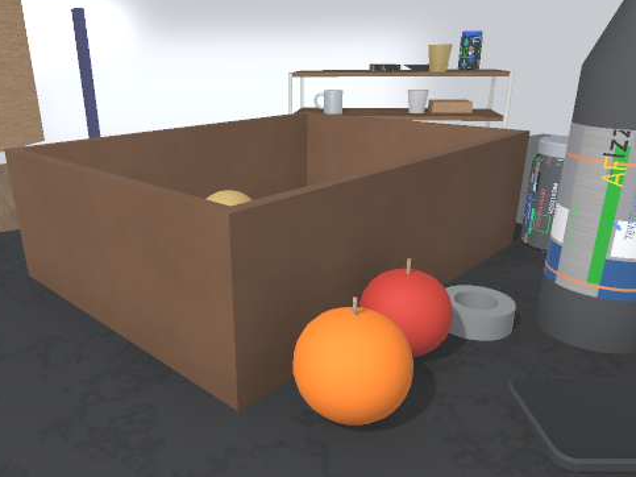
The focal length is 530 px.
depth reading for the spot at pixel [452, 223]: 46.6 cm.
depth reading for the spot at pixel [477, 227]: 50.9 cm.
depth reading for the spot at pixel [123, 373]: 33.6 cm.
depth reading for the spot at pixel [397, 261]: 40.7 cm.
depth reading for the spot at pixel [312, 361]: 27.4 cm.
